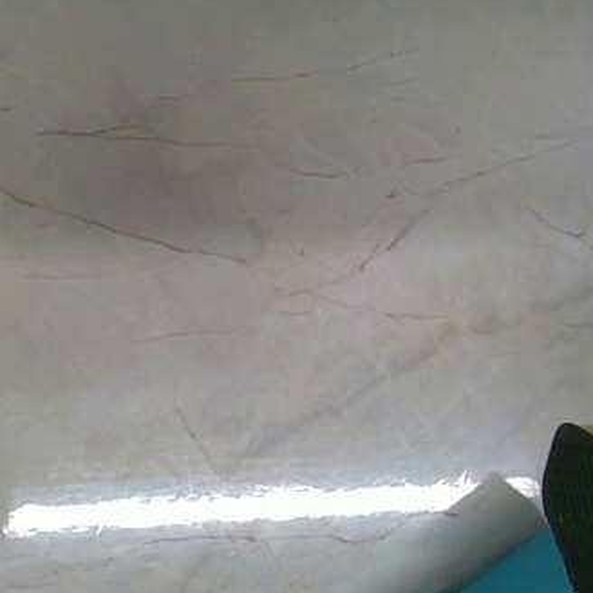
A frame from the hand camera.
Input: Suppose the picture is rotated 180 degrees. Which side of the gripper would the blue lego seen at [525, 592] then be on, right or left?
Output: left
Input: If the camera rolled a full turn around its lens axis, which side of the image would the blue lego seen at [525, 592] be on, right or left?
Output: right
